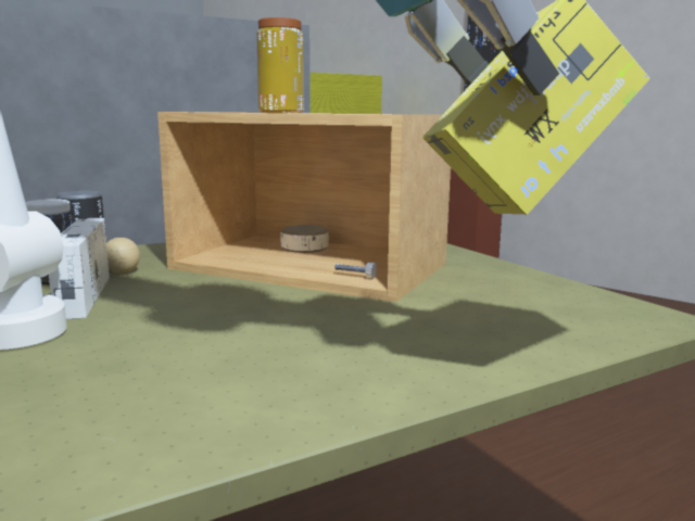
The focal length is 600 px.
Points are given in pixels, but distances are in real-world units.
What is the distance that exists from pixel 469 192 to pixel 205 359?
65.55 inches

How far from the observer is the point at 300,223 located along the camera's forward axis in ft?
3.734

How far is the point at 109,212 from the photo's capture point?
1.447 metres

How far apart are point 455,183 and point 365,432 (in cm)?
181.2

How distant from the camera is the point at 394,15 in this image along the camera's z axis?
517 millimetres

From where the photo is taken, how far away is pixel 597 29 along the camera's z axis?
49.5 centimetres

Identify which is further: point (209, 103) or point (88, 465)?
point (209, 103)

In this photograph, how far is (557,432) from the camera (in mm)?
1708

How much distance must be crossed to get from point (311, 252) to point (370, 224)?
0.120 metres

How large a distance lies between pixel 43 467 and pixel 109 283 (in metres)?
0.492

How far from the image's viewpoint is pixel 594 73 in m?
0.498

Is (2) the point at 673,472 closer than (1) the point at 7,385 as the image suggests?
No

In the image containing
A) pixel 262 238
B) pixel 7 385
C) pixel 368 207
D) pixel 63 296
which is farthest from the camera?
pixel 262 238

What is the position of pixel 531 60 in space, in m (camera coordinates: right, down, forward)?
(0.141, -0.153, 0.462)

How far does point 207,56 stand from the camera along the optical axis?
4.880 feet

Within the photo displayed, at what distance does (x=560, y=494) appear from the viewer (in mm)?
1430

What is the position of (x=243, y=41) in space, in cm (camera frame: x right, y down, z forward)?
(-26.2, -55.2, 152.4)
